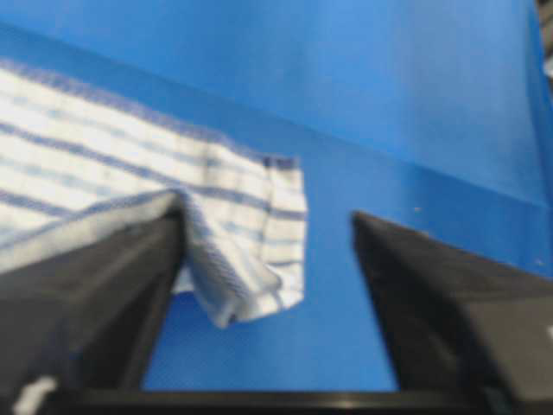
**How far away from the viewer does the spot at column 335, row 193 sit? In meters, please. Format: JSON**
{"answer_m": 0.269}

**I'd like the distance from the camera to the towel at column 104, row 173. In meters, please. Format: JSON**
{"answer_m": 0.214}

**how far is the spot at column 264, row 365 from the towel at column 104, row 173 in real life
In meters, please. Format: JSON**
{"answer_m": 0.098}

